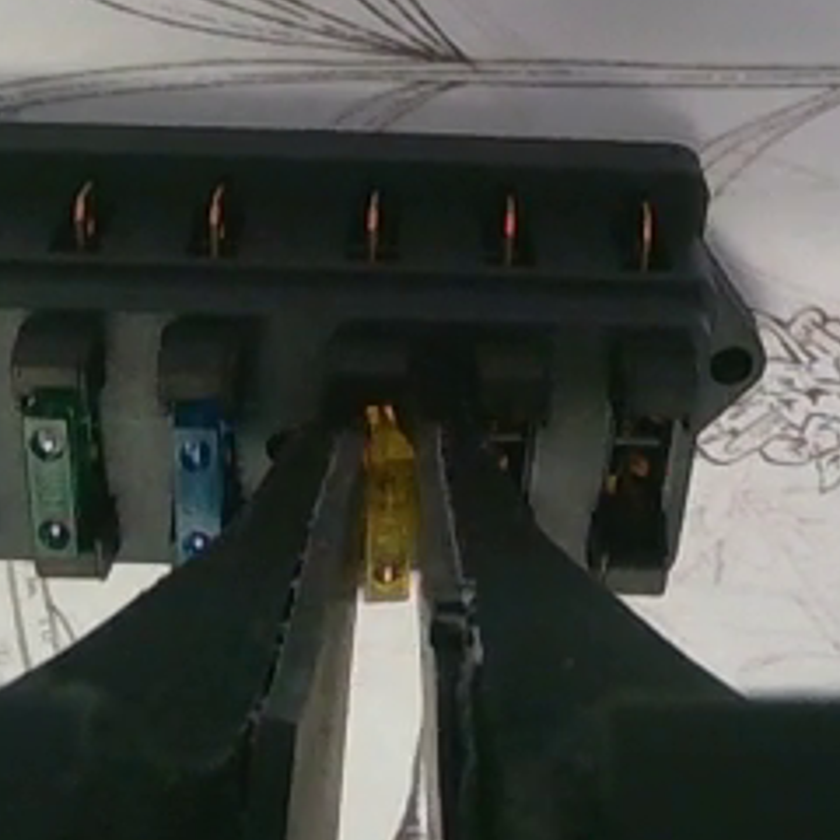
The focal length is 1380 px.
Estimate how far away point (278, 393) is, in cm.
15.5
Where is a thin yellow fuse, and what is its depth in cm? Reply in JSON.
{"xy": [386, 456], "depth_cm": 14.6}
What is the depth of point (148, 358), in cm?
15.2
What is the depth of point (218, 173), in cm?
15.9
